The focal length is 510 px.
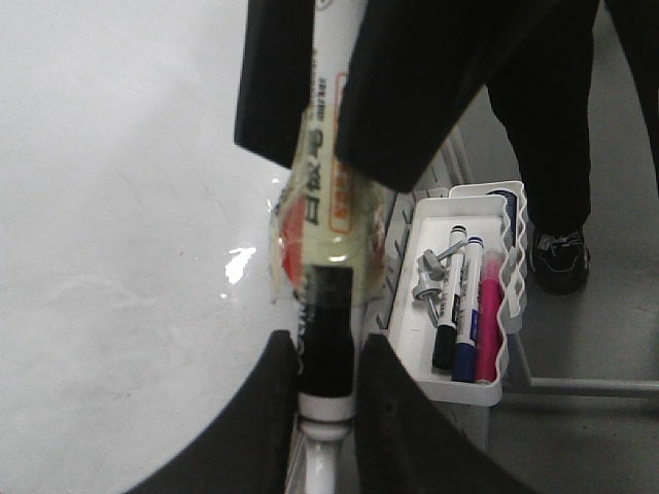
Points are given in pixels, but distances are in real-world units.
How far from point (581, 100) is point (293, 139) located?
81.5 cm

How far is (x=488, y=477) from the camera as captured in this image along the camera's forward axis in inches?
2.57

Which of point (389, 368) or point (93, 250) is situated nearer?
point (389, 368)

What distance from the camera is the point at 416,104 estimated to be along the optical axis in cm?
9.4

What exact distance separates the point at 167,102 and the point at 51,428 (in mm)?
165

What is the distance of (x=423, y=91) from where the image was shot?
0.306 ft

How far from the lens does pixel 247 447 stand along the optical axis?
0.071m

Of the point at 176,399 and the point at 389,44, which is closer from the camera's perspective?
the point at 389,44

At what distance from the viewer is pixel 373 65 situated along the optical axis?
92 mm

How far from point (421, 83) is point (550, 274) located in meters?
1.154

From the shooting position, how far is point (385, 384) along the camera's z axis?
0.293 ft

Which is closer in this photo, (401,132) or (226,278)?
(401,132)

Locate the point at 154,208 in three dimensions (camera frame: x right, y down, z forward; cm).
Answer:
(-8.0, -0.8, 23.1)

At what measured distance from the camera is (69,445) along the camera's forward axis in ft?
0.557

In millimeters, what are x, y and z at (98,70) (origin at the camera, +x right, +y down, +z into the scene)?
(-117, -79, 258)

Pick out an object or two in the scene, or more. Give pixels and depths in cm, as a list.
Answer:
- marker (327, 205): 11.0 cm

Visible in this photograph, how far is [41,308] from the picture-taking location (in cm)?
18.7

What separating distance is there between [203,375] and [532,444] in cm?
95.4
